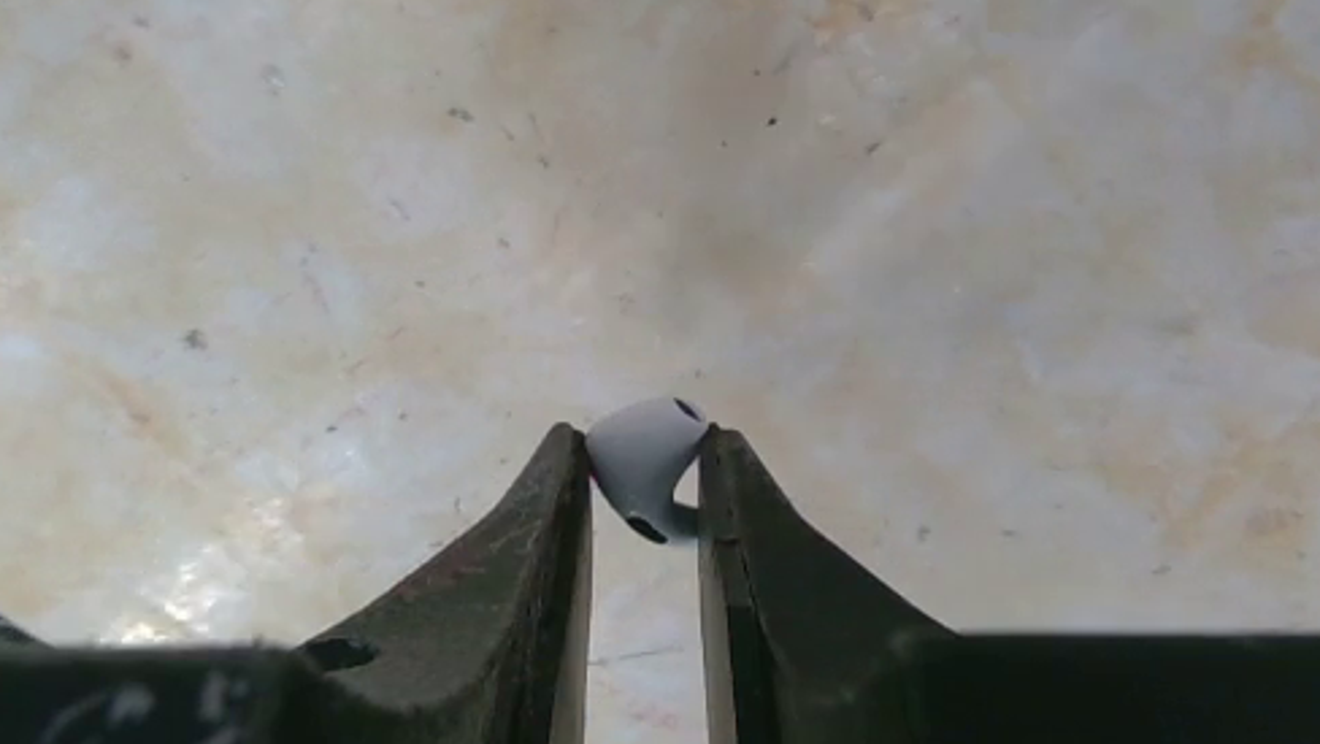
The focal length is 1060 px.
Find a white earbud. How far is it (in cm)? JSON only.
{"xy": [645, 442], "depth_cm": 14.5}
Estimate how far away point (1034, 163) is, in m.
0.17
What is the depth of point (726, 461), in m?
0.12
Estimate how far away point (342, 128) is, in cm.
16.5
